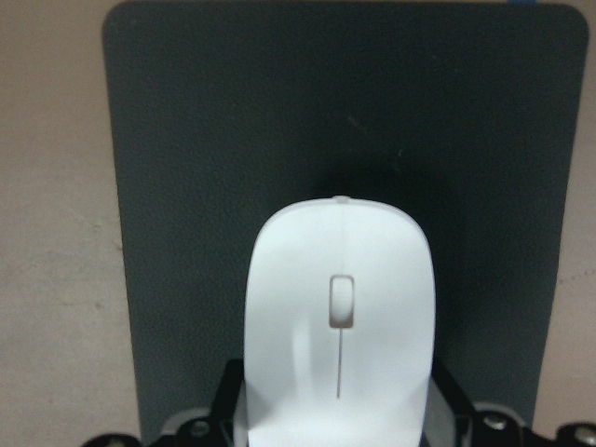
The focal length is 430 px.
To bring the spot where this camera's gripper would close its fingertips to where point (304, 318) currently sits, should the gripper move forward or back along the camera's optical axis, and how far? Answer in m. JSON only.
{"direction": "back", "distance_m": 0.023}

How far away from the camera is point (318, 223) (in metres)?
0.135

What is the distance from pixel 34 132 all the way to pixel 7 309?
0.070 meters

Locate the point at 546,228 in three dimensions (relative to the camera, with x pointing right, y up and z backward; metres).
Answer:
(0.093, -0.002, -0.163)

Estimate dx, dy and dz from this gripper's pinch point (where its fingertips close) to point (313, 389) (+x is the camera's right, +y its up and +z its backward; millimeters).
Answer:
(-7, 4, 20)

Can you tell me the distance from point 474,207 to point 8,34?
0.571 ft

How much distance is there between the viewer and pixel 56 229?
16.1cm

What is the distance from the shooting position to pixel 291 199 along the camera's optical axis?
0.159 meters

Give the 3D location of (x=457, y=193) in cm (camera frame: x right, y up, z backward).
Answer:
(5.8, 1.1, -16.0)

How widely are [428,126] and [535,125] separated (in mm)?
38

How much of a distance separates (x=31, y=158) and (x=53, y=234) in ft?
0.093

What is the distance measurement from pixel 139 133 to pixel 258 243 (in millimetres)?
61

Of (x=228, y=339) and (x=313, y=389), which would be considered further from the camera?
(x=228, y=339)

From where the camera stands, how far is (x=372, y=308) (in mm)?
137

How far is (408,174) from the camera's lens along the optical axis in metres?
0.158

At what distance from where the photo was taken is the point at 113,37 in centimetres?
14.6

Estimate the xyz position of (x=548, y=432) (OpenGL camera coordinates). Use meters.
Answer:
(0.107, -0.090, -0.184)

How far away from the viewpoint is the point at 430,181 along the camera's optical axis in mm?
159

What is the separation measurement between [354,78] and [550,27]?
2.72 inches

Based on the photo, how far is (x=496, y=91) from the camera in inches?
5.98

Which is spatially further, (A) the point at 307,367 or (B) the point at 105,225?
(B) the point at 105,225

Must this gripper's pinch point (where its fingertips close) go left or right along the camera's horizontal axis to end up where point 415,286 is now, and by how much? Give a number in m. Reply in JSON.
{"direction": "right", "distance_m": 0.025}

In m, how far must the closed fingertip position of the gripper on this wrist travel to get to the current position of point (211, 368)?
0.049

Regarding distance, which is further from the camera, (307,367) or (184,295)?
(184,295)

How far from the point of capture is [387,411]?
0.141m
